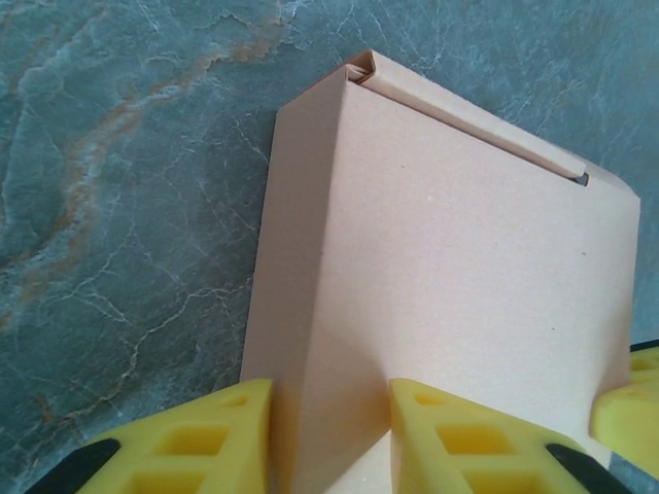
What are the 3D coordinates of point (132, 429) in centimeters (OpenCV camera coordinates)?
(-3.2, 3.1, 6.7)

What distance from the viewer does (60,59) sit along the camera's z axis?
0.088 meters

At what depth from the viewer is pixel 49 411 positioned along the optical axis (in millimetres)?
89

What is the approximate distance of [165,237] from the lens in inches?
4.03

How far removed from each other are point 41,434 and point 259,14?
120 mm

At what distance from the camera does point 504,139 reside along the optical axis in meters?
0.115

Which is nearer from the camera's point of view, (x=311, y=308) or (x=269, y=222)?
(x=311, y=308)

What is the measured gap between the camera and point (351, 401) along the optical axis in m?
0.089

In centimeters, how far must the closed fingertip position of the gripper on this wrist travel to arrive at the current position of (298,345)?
1.6

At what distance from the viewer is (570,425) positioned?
0.462ft

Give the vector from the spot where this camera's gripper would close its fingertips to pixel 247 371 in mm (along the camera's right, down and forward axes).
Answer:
(-22, -1, 16)

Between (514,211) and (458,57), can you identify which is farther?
(458,57)

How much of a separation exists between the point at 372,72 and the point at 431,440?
7.5 cm

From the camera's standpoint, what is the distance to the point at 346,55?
0.136 metres

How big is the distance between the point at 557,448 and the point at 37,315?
103mm

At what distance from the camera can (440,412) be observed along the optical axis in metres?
0.073

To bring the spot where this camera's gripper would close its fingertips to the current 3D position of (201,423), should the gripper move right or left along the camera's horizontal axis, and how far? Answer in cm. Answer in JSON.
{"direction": "left", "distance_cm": 2.3}

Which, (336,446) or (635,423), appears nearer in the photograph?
(336,446)

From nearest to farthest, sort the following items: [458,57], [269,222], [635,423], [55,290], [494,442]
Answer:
1. [494,442]
2. [55,290]
3. [269,222]
4. [635,423]
5. [458,57]

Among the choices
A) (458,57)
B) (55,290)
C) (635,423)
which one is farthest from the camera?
(458,57)

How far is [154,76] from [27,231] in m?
0.047

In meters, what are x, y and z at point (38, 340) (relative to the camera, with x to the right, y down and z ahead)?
(-0.062, 0.020, 0.087)

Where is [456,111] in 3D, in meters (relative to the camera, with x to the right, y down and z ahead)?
(0.034, -0.035, 0.104)

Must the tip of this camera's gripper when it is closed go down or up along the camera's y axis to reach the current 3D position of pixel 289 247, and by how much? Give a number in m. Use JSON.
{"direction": "up", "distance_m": 0.035}

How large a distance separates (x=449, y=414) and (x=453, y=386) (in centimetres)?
3.7

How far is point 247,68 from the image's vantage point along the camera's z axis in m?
0.114

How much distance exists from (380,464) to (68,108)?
0.352 ft
